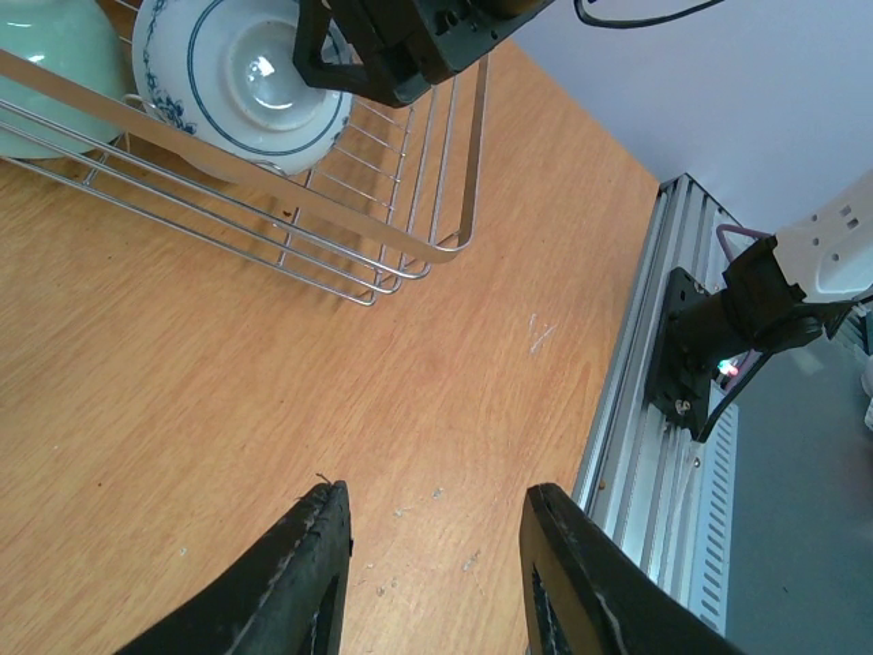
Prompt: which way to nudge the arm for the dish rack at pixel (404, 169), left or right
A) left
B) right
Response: A)

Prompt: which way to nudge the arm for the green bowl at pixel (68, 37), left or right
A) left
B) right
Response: A)

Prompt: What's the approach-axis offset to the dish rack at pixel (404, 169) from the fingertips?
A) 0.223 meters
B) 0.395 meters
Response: B)

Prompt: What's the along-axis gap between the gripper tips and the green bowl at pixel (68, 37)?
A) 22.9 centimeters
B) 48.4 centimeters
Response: A)

